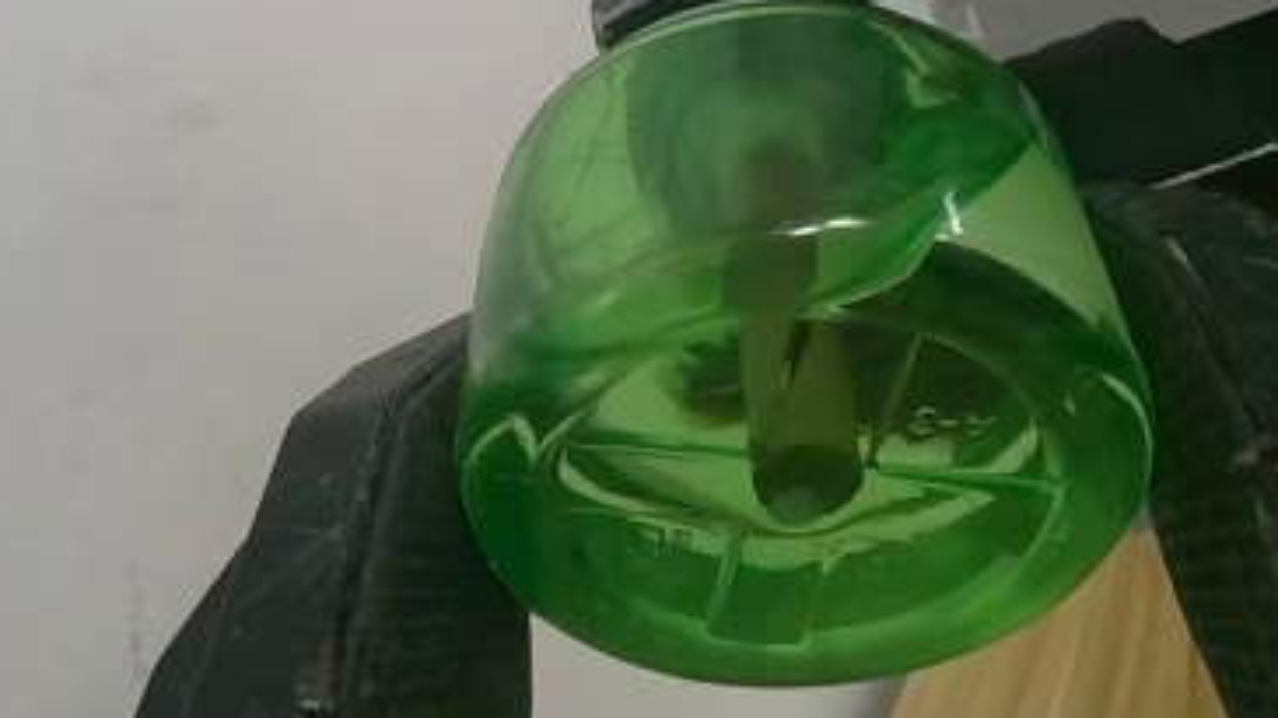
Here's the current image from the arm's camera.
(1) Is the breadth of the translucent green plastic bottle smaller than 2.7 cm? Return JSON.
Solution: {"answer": false}
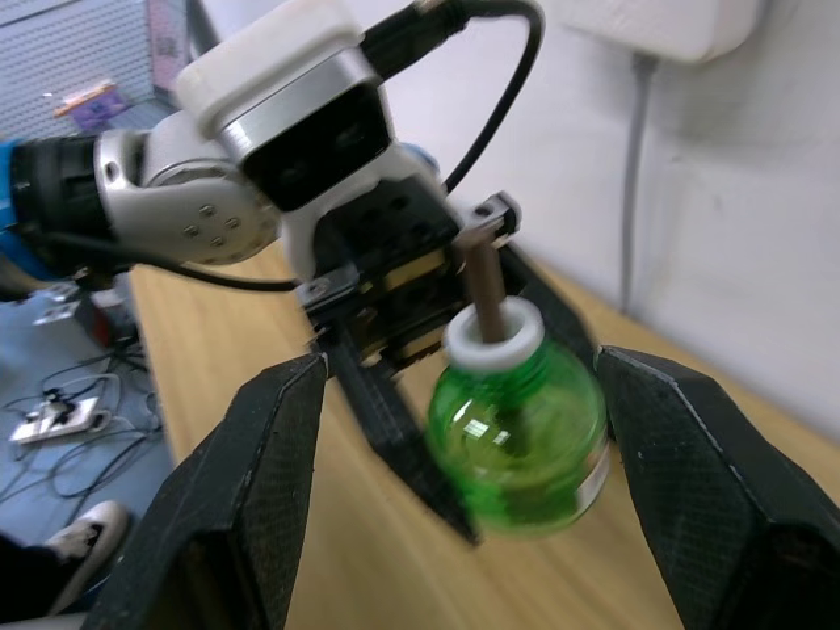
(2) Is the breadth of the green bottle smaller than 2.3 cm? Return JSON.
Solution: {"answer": false}
